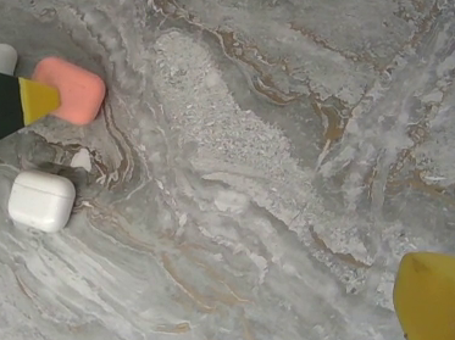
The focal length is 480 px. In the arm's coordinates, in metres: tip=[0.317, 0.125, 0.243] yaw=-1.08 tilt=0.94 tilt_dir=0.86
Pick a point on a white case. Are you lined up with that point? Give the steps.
White case: pixel (42, 201)
Where the gripper would land, going straight down: (335, 295)
Error right in the picture ≈ -0.206 m
Error up in the picture ≈ 0.075 m
Picture right, in the arm's axes = (cos(yaw), sin(yaw)) = (cos(-1.08), sin(-1.08)) = (0.471, -0.882)
Picture up, in the arm's axes = (-sin(yaw), cos(yaw)) = (0.882, 0.471)
Move = error right × picture right + error up × picture up = -0.206 × (0.471, -0.882) + 0.075 × (0.882, 0.471) = (-0.031, 0.217) m
Target = tip + move = (0.317, 0.125) + (-0.031, 0.217) = (0.286, 0.342) m
Length of the move = √((-0.031)² + 0.217²) = 0.219 m
Lined up (within 0.02 m)? 0.219 ≥ 0.02, so no
